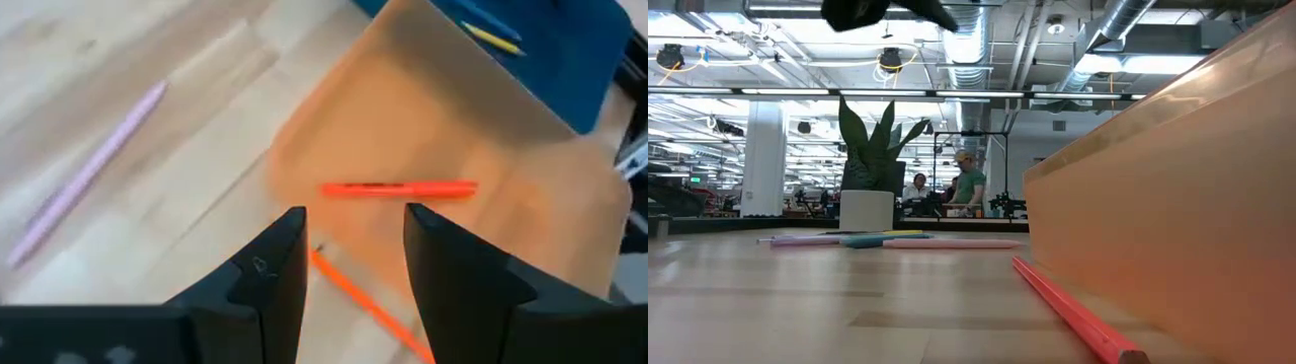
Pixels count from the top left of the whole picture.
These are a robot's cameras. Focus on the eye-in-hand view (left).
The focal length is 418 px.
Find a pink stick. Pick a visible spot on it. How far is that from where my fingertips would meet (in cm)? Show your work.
Where the fingertips would meet: pixel (353, 222), depth ≈ 11.0 cm
Pink stick: pixel (87, 174), depth ≈ 25.8 cm
Ahead = object depth - fingertip depth = 25.8 - 11.0 = 14.8 cm
Right of the fingertips ≈ -15.3 cm
Down from the fingertips ≈ -0.4 cm
Total distance = sqrt(ahead^2 + right^2 + down^2) = sqrt(14.8^2 + (-15.3)^2 + (-0.4)^2) = 21.3 cm
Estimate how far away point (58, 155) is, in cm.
25.8
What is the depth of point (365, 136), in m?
0.342
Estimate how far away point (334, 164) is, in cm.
32.5
